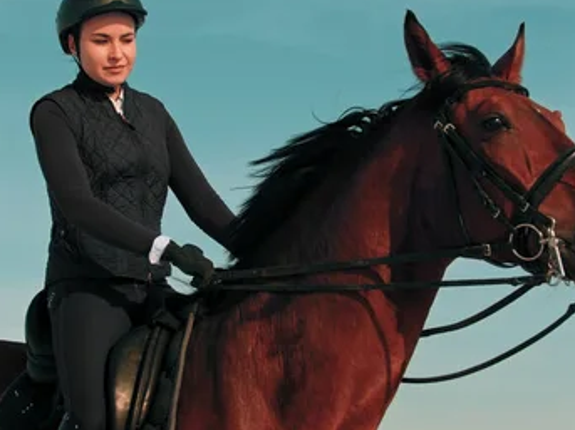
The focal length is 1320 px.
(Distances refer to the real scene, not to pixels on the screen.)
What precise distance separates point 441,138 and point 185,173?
77.1 inches

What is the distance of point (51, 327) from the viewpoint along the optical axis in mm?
7589

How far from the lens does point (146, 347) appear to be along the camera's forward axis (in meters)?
7.07

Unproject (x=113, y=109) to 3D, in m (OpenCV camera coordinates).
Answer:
(-1.02, -0.62, 7.62)

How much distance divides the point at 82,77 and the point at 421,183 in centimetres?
217

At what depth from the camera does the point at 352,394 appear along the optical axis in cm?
667

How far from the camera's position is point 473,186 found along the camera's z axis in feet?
21.5

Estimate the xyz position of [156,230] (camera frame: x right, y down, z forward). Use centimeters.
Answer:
(-75, 9, 754)

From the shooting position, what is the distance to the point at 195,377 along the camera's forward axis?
6935 millimetres

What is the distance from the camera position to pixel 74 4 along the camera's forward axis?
24.8 ft

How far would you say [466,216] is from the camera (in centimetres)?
662

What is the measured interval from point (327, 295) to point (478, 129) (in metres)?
1.15

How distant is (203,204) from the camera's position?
26.5ft

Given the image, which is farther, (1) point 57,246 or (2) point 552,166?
(1) point 57,246

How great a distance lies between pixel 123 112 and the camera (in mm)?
7694

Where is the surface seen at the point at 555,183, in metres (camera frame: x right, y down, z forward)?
(1.28, -0.15, 6.34)

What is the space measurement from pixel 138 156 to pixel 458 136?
1901 mm

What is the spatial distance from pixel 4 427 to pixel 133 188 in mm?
1649

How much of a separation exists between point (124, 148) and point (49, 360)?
1.35 m
